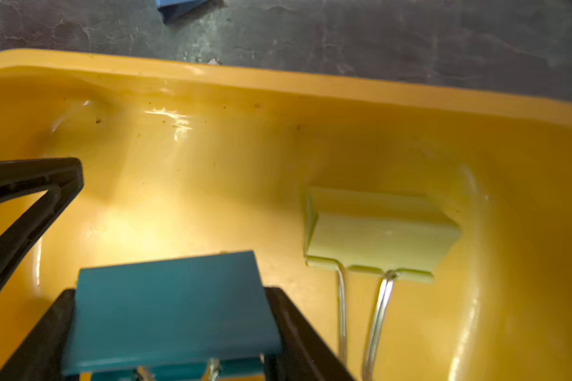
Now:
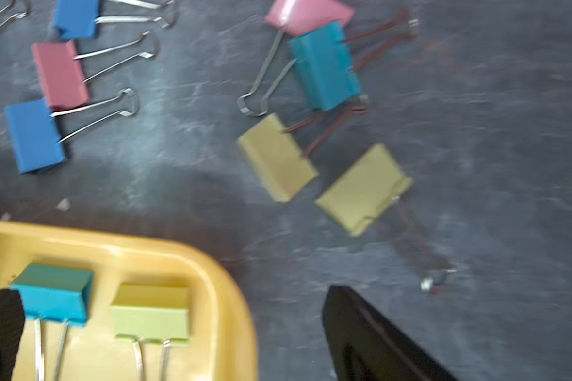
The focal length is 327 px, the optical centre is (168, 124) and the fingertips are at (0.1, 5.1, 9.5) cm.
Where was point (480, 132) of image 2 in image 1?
out of view
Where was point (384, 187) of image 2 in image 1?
out of view
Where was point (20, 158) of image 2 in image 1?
out of view
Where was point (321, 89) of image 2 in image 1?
out of view
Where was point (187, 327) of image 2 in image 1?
[444, 255]
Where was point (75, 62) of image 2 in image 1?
out of view
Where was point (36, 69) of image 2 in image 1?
out of view
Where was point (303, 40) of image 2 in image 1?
out of view
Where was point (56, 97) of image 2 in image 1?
out of view
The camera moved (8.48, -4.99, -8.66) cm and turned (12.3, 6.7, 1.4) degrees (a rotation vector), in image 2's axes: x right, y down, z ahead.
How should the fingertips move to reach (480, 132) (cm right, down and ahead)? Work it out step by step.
Same point in image 1: out of view, so can't triangulate
Depth by eye ≈ 23.2 cm
Right of the camera = (x − centre x) × depth ÷ focal length = (480 − 168) × 23.2 ÷ 327 = 22.1 cm
Down from the camera = (y − centre y) × depth ÷ focal length = (132 − 124) × 23.2 ÷ 327 = 0.6 cm
From the fingertips = (right, down, depth) − fingertips = (22.1, 0.6, 23.2) − (0.1, 5.1, 9.5) = (22.0, -4.5, 13.7) cm
Between the fingers? no
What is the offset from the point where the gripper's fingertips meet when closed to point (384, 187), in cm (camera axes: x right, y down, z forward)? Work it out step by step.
Same point in image 1: out of view, so can't triangulate
Depth by eye ≈ 21.6 cm
Right of the camera ≈ 14.3 cm
Down from the camera ≈ 3.8 cm
From the fingertips = (right, down, depth) − fingertips = (14.3, 3.8, 21.6) − (0.1, 5.1, 9.5) = (14.2, -1.3, 12.1) cm
Between the fingers? no
